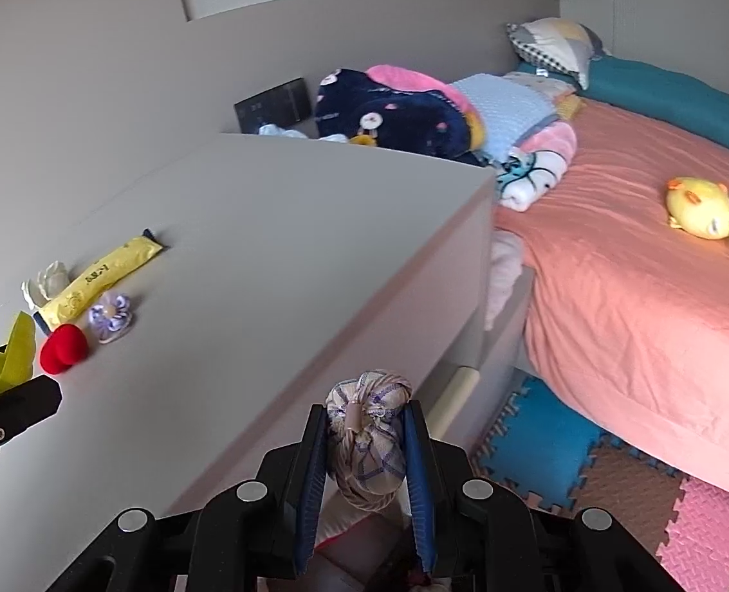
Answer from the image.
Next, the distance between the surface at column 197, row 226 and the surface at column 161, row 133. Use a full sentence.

The 3D distance between the surface at column 197, row 226 and the surface at column 161, row 133 comes to 0.305 metres.

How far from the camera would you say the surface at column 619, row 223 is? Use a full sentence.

Relative to the camera, the surface at column 619, row 223 sits at a depth of 0.730 metres.

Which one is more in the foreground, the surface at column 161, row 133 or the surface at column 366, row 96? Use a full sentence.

Depth-wise, of the surface at column 161, row 133 and the surface at column 366, row 96, the nearer is the surface at column 161, row 133.

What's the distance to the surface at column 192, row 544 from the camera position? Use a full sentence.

Measured from the camera, the surface at column 192, row 544 is 0.061 metres away.

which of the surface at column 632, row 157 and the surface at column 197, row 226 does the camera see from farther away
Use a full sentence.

Of the surface at column 632, row 157 and the surface at column 197, row 226, the more distant from the viewpoint is the surface at column 632, row 157.

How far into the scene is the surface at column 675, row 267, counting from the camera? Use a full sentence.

In this image, the depth of the surface at column 675, row 267 is roughly 0.615 metres.

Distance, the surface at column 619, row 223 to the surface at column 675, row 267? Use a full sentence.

Between the surface at column 619, row 223 and the surface at column 675, row 267, the distance is 0.166 metres.

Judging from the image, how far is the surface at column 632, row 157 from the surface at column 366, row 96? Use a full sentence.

The surface at column 366, row 96 lies at a distance from the surface at column 632, row 157 of about 0.885 metres.

